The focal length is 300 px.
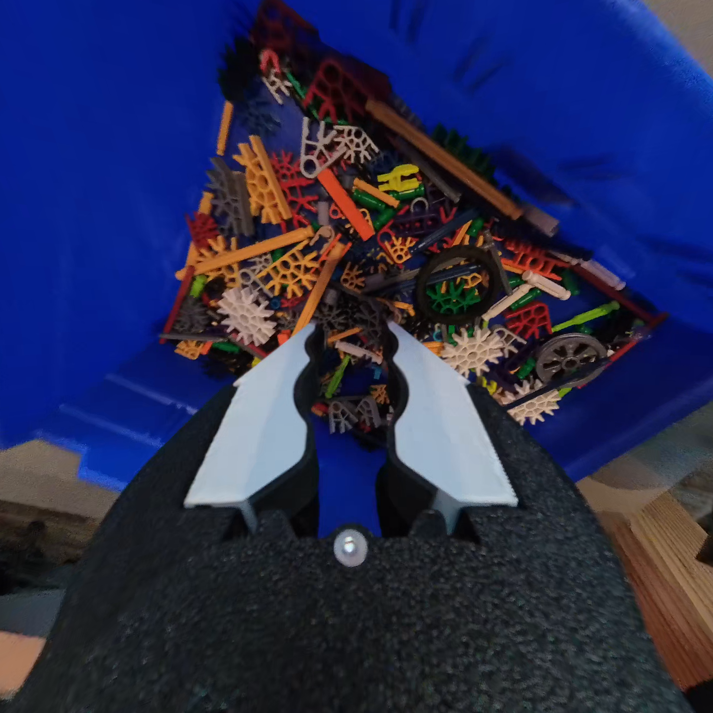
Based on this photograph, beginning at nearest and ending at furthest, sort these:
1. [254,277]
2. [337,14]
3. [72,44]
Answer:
[72,44]
[337,14]
[254,277]

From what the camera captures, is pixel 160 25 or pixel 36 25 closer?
pixel 36 25

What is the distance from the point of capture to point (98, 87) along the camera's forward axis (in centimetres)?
8.8

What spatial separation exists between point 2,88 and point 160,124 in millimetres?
52

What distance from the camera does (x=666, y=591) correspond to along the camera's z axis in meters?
0.360

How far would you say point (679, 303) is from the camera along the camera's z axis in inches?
6.01

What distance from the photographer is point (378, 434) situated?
9.17 inches

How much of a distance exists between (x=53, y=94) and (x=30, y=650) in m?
0.414

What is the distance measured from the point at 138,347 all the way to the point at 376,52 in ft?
0.623

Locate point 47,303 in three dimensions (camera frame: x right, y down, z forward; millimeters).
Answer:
(-114, -19, 111)

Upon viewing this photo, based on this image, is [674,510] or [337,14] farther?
[674,510]

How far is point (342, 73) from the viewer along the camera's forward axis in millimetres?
118

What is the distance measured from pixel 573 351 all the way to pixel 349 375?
0.478ft

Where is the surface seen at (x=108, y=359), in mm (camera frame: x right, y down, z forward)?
(-134, 2, 162)

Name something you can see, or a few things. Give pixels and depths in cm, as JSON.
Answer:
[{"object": "dark grey snowflake-shaped connector", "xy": [331, 316], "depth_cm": 18.5}, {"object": "white snowflake connector", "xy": [472, 351], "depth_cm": 18.8}, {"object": "blue bin", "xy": [116, 193], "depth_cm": 11.2}, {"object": "grey wheel", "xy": [571, 357], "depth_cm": 18.6}]

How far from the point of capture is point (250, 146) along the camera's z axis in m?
0.150

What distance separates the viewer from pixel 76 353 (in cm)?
13.8

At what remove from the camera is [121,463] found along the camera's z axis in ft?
0.469
